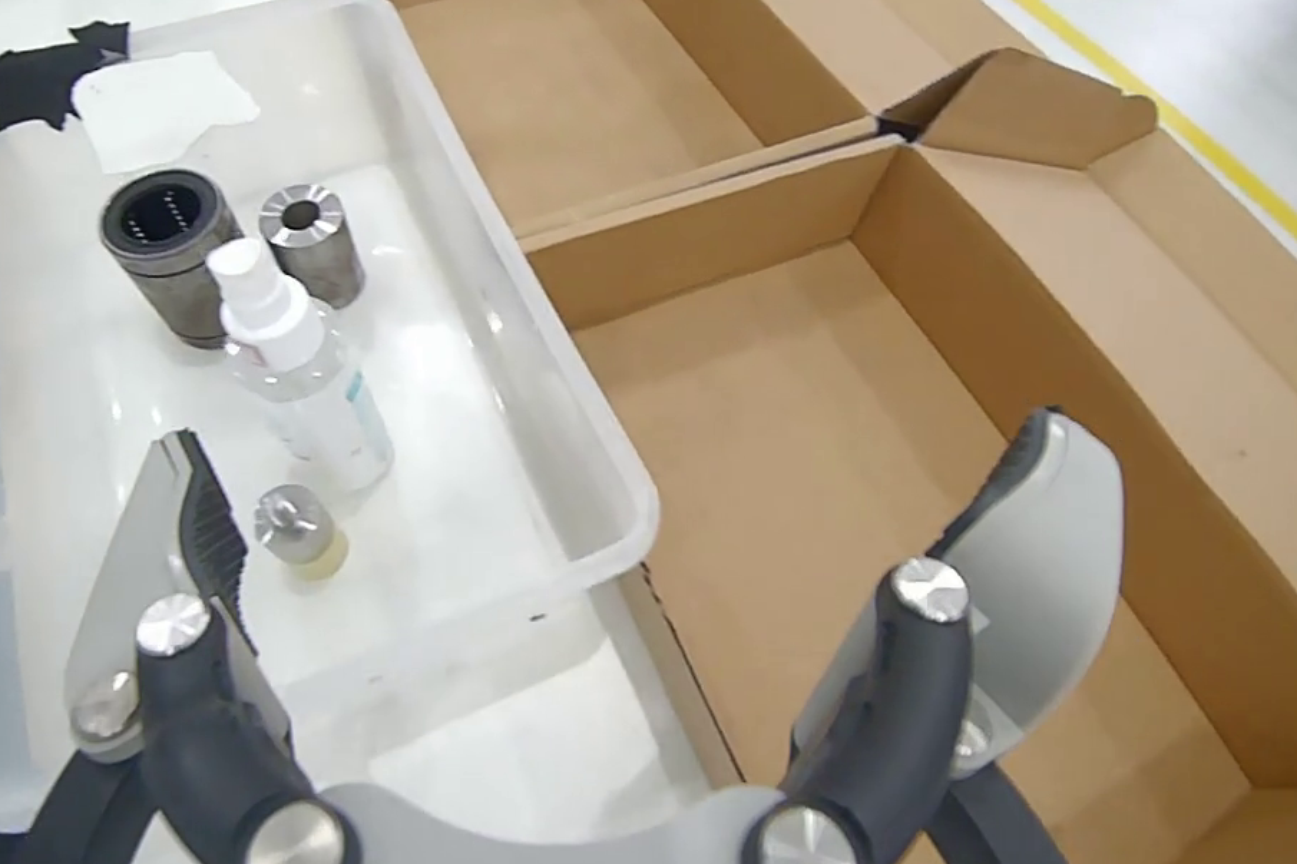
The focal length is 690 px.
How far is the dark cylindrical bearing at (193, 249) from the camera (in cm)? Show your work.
Actual span: about 5.0 cm
Edge pixels: (140, 291), (234, 218)
Span in pixels = sqrt((234 - 140)^2 + (291 - 218)^2) = 119 px
Depth = focal length * actual span / span in pixels = 690 * 5.0 / 119 = 29.0 cm
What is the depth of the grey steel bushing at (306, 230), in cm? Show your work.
Actual span: about 6.2 cm
Edge pixels: (285, 187), (345, 307)
Span in pixels = sqrt((345 - 285)^2 + (307 - 187)^2) = 134 px
Depth = focal length * actual span / span in pixels = 690 * 6.2 / 134 = 31.9 cm
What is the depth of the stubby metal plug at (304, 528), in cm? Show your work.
Actual span: about 2.4 cm
Edge pixels: (276, 557), (324, 508)
Span in pixels = sqrt((324 - 276)^2 + (557 - 508)^2) = 69 px
Depth = focal length * actual span / span in pixels = 690 * 2.4 / 69 = 24.0 cm
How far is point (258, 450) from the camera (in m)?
0.31
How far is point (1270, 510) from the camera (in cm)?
25.7
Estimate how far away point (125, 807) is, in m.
0.08
